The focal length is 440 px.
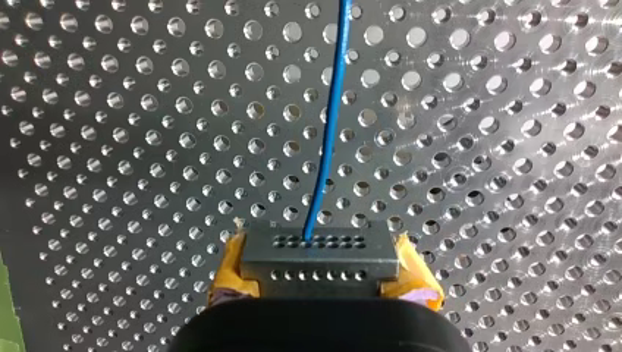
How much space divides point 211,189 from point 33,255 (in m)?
0.14

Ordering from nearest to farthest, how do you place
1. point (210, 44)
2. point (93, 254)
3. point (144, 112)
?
point (210, 44)
point (144, 112)
point (93, 254)

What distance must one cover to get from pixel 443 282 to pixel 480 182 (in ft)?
0.22

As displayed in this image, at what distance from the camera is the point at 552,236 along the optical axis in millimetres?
242

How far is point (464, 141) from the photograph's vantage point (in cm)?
22.8

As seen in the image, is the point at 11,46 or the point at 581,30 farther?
the point at 11,46

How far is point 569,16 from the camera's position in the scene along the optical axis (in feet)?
0.65

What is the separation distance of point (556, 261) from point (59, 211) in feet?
0.99

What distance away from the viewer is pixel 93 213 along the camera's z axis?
0.28 meters

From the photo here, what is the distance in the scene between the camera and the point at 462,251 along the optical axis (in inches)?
9.92

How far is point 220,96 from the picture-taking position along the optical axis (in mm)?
237

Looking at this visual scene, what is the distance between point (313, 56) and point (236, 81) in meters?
0.04

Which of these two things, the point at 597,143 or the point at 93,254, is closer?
the point at 597,143

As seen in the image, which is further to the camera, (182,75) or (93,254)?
(93,254)

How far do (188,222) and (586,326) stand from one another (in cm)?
24.5

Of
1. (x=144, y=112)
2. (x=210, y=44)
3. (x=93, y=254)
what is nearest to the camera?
(x=210, y=44)

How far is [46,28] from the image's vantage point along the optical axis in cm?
23.7

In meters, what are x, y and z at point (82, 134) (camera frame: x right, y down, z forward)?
(-0.134, -0.032, 0.259)

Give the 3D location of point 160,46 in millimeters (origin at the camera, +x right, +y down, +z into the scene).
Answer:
(-80, -75, 233)

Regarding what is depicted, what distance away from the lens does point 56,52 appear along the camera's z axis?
0.790 ft

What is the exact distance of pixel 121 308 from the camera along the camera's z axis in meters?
0.31

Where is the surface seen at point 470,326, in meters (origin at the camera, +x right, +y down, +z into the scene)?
(0.096, 0.085, 0.272)

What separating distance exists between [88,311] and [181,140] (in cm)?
15.6
